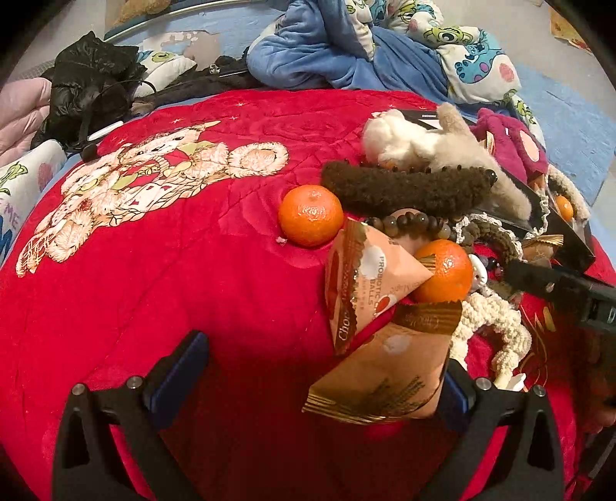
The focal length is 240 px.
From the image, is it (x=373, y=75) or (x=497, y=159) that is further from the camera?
(x=373, y=75)

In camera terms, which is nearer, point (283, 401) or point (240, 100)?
point (283, 401)

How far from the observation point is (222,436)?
70 mm

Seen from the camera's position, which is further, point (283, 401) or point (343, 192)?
point (343, 192)

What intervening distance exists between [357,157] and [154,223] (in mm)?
202

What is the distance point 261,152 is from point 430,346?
0.770 ft

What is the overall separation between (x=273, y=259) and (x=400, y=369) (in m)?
0.09

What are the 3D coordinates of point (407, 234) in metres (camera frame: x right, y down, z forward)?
(0.052, -0.015, 0.116)

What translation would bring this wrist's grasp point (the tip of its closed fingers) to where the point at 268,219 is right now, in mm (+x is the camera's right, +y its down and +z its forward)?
(-26, -63, 18)

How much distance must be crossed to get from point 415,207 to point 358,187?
39mm

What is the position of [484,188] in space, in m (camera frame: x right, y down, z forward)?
(0.118, -0.051, 0.121)

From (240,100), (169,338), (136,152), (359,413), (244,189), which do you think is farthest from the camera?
(240,100)

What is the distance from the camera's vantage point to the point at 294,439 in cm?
7.2

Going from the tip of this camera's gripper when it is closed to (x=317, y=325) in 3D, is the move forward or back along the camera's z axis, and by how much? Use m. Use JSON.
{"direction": "back", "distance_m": 0.026}

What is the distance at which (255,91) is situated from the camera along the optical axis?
439 mm

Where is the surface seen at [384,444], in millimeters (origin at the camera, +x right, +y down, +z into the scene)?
(30, 72, 70)

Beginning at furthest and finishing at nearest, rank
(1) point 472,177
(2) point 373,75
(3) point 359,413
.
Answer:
(2) point 373,75 → (1) point 472,177 → (3) point 359,413

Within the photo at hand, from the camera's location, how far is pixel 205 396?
8.0cm

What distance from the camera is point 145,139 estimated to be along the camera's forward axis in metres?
0.28

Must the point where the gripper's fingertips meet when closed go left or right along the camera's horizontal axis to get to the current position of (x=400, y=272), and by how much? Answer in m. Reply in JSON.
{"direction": "right", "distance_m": 0.037}

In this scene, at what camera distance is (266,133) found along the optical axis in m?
0.27

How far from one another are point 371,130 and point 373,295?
16.5 cm

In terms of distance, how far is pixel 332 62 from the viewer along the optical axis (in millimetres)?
533

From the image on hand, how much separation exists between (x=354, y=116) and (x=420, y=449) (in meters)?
0.43

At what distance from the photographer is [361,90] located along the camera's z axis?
0.51 m

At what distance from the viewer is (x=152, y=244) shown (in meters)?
0.13

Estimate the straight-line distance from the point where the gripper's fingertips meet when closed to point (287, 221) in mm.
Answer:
60
